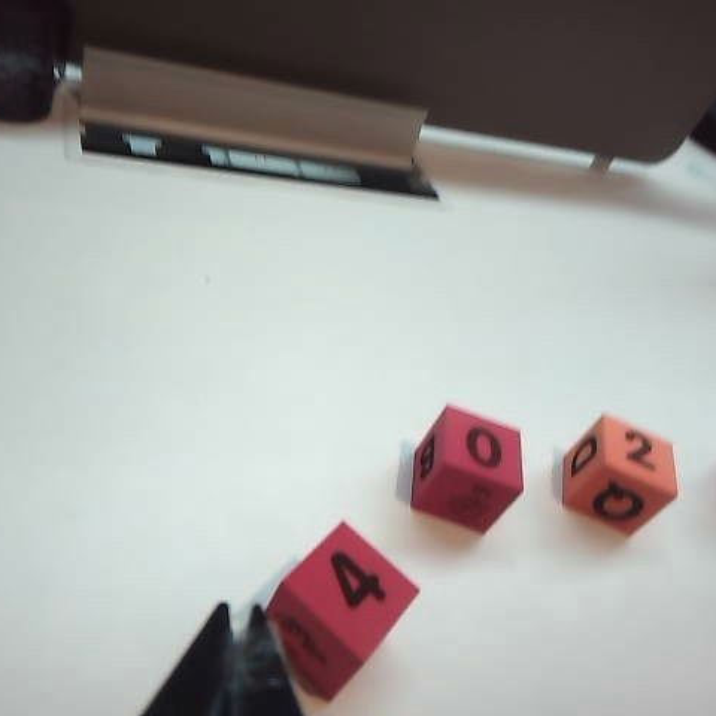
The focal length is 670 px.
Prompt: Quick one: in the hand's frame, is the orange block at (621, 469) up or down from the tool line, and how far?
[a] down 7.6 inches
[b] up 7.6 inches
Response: a

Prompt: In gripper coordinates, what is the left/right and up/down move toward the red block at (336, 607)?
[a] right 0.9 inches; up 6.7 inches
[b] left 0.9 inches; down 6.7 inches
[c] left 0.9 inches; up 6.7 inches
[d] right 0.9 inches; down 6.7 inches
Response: d

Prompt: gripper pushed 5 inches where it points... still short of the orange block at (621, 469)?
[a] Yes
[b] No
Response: a

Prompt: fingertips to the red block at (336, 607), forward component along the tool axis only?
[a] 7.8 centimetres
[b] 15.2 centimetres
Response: b

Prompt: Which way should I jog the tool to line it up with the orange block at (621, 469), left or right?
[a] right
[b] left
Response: a

